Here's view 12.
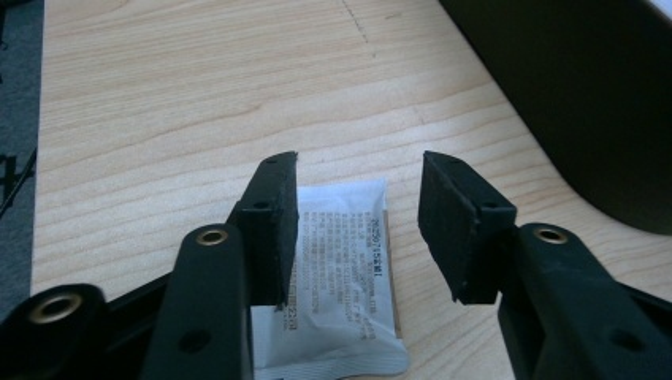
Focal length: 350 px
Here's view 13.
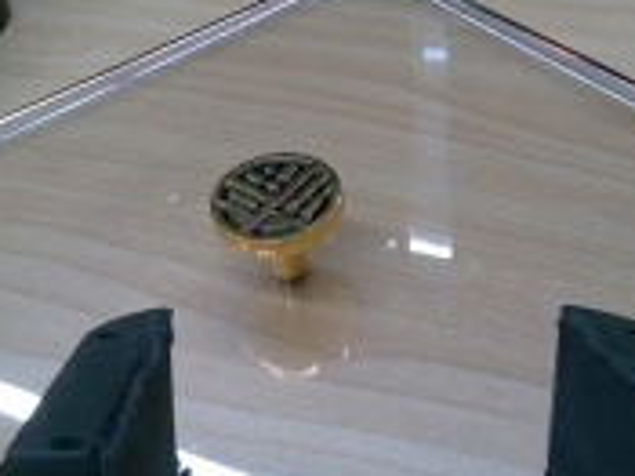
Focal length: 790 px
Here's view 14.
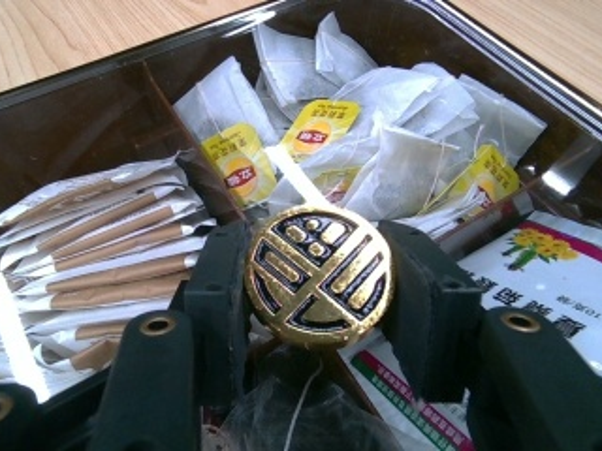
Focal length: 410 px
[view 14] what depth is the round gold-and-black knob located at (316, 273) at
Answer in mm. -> approx. 87 mm
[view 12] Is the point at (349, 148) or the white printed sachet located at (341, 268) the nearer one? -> the white printed sachet located at (341, 268)
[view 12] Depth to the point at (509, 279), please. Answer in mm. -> approx. 74 mm
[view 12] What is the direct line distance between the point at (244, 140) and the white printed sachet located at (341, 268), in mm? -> approx. 68 mm
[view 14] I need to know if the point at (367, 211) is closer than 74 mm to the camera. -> nope
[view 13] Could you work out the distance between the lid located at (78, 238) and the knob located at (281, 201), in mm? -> approx. 76 mm
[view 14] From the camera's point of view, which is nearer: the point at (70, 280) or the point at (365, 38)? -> the point at (70, 280)
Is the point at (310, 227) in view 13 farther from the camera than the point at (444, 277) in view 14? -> yep
